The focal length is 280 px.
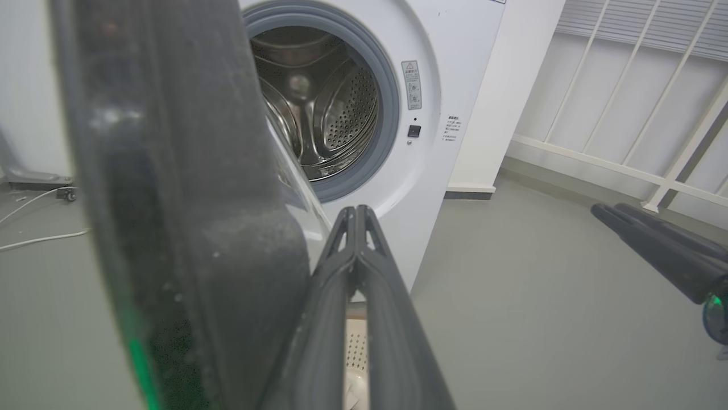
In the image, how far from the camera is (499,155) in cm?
129.6

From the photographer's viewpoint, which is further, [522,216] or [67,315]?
[522,216]

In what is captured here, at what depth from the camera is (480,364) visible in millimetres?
651

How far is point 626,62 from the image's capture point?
1.309m

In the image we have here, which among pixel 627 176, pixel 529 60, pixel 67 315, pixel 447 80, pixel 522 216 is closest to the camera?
pixel 447 80

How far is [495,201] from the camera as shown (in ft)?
4.549

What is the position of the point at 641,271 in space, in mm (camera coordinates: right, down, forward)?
(1094, 285, 1045)

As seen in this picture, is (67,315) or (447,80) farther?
(67,315)

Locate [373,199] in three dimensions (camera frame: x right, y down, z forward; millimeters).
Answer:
(24, 3, 578)

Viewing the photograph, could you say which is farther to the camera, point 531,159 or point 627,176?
point 531,159

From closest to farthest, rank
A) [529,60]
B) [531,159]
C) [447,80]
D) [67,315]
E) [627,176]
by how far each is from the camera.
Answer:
[447,80], [67,315], [529,60], [627,176], [531,159]

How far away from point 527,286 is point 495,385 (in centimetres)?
39.6

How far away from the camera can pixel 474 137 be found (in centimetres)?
121.6

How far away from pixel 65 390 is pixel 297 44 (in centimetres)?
88.7

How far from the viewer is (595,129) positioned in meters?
1.496

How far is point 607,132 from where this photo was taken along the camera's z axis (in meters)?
1.492

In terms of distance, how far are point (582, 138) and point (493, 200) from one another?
74.1 cm

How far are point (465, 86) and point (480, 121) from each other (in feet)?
2.590

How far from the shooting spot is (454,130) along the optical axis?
0.514 metres

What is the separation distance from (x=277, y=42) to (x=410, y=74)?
0.414m

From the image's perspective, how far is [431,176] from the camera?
21.90 inches

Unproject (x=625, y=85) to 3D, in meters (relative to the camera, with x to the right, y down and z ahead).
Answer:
(1.329, -0.572, 1.349)

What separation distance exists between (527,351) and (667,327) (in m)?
0.545
